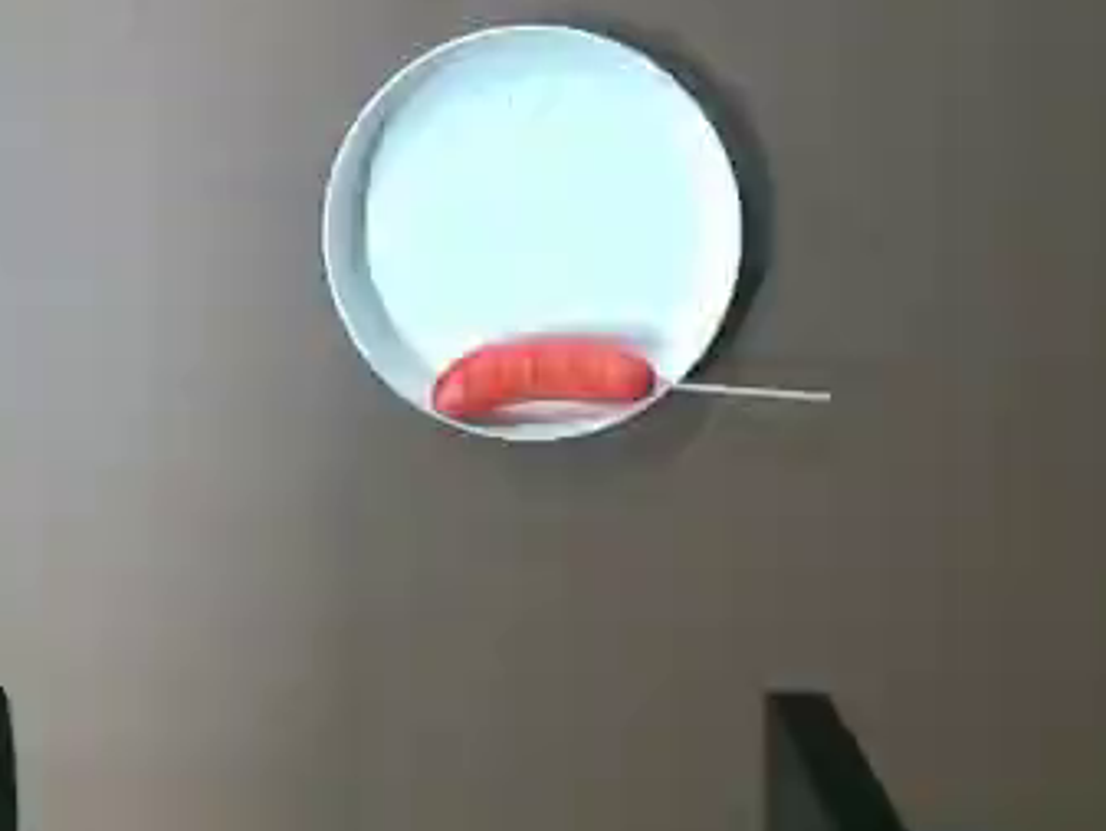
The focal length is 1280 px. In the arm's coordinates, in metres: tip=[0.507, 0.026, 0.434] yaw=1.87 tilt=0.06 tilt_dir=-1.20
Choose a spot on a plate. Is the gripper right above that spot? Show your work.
Plate: pixel (533, 185)
Going straight down, the gripper lands at: (510, 266)
Gap right in the image ≈ 0.010 m
Gap up in the image ≈ 0.037 m
Image right, in the arm's axes = (cos(yaw), sin(yaw)) = (cos(1.87), sin(1.87)) = (-0.295, 0.956)
Image up, in the arm's axes = (-sin(yaw), cos(yaw)) = (-0.956, -0.295)
Move = gap right * image right + gap up * image up = 0.010 * (-0.295, 0.956) + 0.037 * (-0.956, -0.295) = (-0.038, -0.001) m
New position = tip + move = (0.507, 0.026) + (-0.038, -0.001) = (0.469, 0.025) m
Length of the move = sqrt((-0.038)^2 + (-0.001)^2) = 0.038 m
Lined up (within 0.02 m)? 0.038 >= 0.02, so no
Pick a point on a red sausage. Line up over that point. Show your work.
Red sausage: pixel (503, 376)
Going straight down, the gripper lands at: (510, 266)
Gap right in the image ≈ -0.002 m
Gap up in the image ≈ -0.045 m
Image right, in the arm's axes = (cos(yaw), sin(yaw)) = (cos(1.87), sin(1.87)) = (-0.295, 0.956)
Image up, in the arm's axes = (-sin(yaw), cos(yaw)) = (-0.956, -0.295)
Move = gap right * image right + gap up * image up = -0.002 * (-0.295, 0.956) + (-0.045) * (-0.956, -0.295) = (0.044, 0.011) m
New position = tip + move = (0.507, 0.026) + (0.044, 0.011) = (0.551, 0.037) m
Length of the move = sqrt(0.044^2 + 0.011^2) = 0.045 m
Lined up before the move (within 0.02 m)? 0.045 >= 0.02, so no
